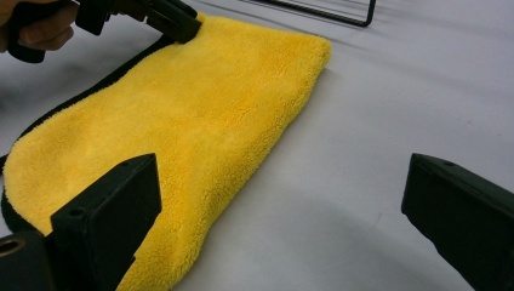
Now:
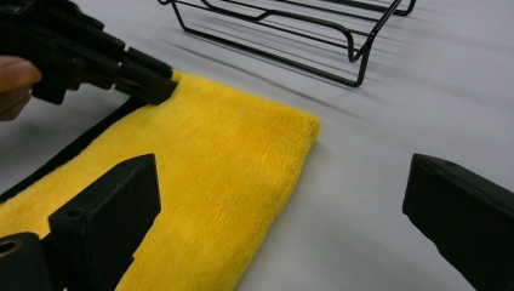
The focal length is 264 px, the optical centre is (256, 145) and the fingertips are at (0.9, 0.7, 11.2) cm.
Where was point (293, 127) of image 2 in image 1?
[307, 49]
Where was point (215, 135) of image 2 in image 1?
[237, 61]
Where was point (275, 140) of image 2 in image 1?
[291, 60]
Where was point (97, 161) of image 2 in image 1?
[133, 86]
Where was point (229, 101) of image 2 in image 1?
[250, 34]
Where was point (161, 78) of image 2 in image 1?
[188, 15]
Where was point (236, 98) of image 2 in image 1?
[257, 31]
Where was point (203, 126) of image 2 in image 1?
[226, 55]
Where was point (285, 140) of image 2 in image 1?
[299, 59]
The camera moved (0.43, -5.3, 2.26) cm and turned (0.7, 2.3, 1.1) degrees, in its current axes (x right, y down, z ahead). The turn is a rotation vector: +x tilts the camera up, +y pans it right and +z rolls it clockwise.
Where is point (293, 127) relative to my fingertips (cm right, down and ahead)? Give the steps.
Same point in image 1: (307, 49)
Lens distortion: small
Without the rotation = (307, 49) rotated by (-0.7, -2.3, -1.1) degrees = (294, 52)
Shift in y = 52 − 127 = -75 px
Pixels from centre = 52 − 145 = -93 px
Depth = (focal length × move down − pixels from centre × move ahead) / shift = (264 × (-5.3) − (-93) × 2.26) / (-75) = (-1399.2 − (-210.18)) / (-75) = -1189.02 / (-75) = 15.9 cm
Right of the camera = (x − centre x) × depth / focal length = (293 − 256) × 15.9 / 264 = 2.2 cm
Down from the camera = (y − centre y) × depth / focal length = (127 − 145) × 15.9 / 264 = -1.1 cm
From the fingertips = (right, down, depth) − fingertips = (2.2, -1.1, 15.9) − (0.9, 0.7, 11.2) = (1.3, -1.8, 4.7) cm
Would closing now pinch that exact spot? no
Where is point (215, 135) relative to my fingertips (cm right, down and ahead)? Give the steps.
Same point in image 1: (237, 61)
Lens distortion: small
Without the rotation = (237, 61) rotated by (-0.7, -2.3, -1.1) degrees = (225, 65)
Shift in y = 65 − 135 = -70 px
Pixels from centre = 65 − 145 = -80 px
Depth = (focal length × move down − pixels from centre × move ahead) / shift = (264 × (-5.3) − (-80) × 2.26) / (-70) = (-1399.2 − (-180.8)) / (-70) = -1218.4 / (-70) = 17.4 cm
Right of the camera = (x − centre x) × depth / focal length = (215 − 256) × 17.4 / 264 = -2.7 cm
Down from the camera = (y − centre y) × depth / focal length = (135 − 145) × 17.4 / 264 = -0.7 cm
From the fingertips = (right, down, depth) − fingertips = (-2.7, -0.7, 17.4) − (0.9, 0.7, 11.2) = (-3.6, -1.4, 6.2) cm
Would closing now pinch that exact spot? no
